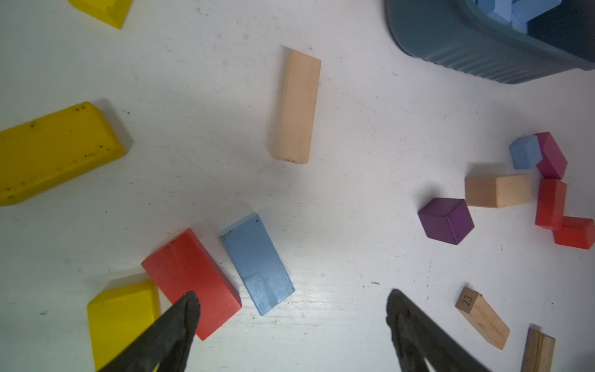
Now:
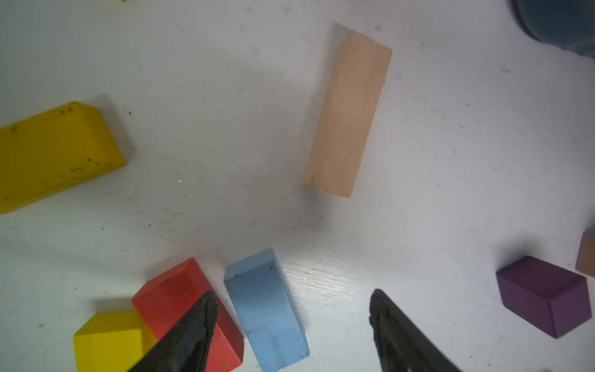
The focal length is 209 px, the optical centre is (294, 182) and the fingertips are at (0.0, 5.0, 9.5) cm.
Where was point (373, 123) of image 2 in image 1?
[317, 112]
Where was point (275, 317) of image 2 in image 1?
[265, 263]
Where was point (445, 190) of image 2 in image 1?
[373, 156]
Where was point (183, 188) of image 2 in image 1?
[177, 170]
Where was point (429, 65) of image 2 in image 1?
[347, 71]
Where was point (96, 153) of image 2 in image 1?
[106, 141]
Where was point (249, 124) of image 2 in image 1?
[227, 117]
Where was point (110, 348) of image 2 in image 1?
[123, 312]
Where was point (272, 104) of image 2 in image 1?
[243, 101]
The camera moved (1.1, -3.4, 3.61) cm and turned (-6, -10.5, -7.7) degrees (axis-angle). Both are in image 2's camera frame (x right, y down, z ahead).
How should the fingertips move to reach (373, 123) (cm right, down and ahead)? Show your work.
Match in image 1: (317, 112)
Lens distortion: small
With the camera's turn undone = (317, 112) rotated by (6, 10.5, 7.7) degrees = (371, 90)
Shift in y = 90 − 123 = -33 px
Pixels from centre = 90 − 182 = -92 px
Depth = (focal length × move down − pixels from centre × move ahead) ÷ shift = (209 × (-3.4) − (-92) × 3.61) ÷ (-33) = (-710.6 − (-332.12)) ÷ (-33) = -378.48 ÷ (-33) = 11.5 cm
Right of the camera ≈ 4.4 cm
Down from the camera ≈ -3.0 cm
From the fingertips = (right, down, depth) − fingertips = (4.4, -3.0, 11.5) − (0.0, 5.0, 9.5) = (4.4, -8.0, 2.0) cm
If I closed now, would that point be between the fingertips? no
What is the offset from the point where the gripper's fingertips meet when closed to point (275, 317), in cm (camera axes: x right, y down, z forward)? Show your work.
Match in image 1: (265, 263)
Lens distortion: small
With the camera's turn undone = (265, 263) rotated by (6, 10.5, 7.7) degrees = (295, 236)
Shift in y = 236 − 317 = -81 px
Pixels from centre = 236 − 182 = 54 px
Depth = (focal length × move down − pixels from centre × move ahead) ÷ shift = (209 × (-3.4) − 54 × 3.61) ÷ (-81) = (-710.6 − 194.94) ÷ (-81) = -905.54 ÷ (-81) = 11.2 cm
Right of the camera ≈ -1.0 cm
Down from the camera ≈ 6.8 cm
From the fingertips = (right, down, depth) − fingertips = (-1.0, 6.8, 11.2) − (0.0, 5.0, 9.5) = (-1.0, 1.8, 1.7) cm
If I closed now, would that point be between the fingertips? no
